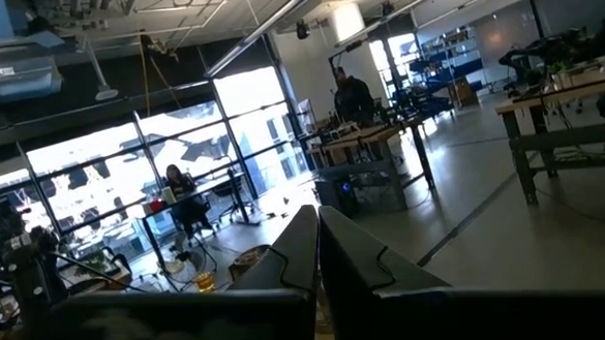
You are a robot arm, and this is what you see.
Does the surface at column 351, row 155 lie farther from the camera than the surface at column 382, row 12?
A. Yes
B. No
B

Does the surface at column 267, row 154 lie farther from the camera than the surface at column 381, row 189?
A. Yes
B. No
A

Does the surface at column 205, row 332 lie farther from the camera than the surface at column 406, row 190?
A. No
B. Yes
A

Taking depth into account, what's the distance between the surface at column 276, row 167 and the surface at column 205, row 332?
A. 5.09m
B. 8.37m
A

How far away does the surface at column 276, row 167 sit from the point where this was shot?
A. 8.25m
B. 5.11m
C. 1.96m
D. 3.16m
B

